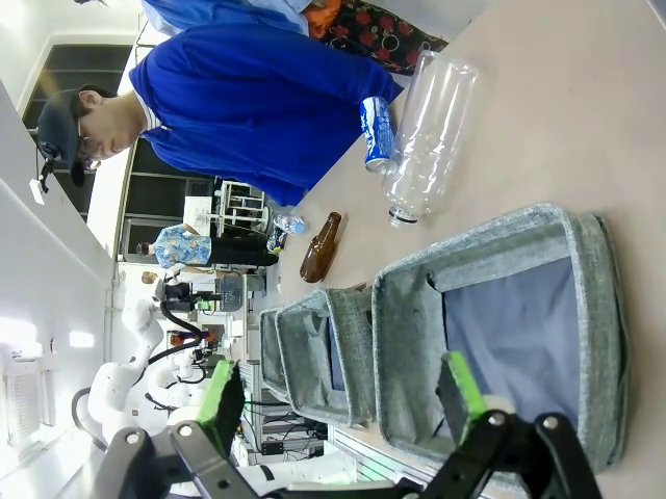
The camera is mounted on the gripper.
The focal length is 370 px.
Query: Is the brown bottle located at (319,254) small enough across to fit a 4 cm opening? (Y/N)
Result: N.
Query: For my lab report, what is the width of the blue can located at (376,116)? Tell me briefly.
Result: Best guess: 4.5 cm.
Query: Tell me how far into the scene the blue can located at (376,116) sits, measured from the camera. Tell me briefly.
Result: 58.4 cm, roughly.
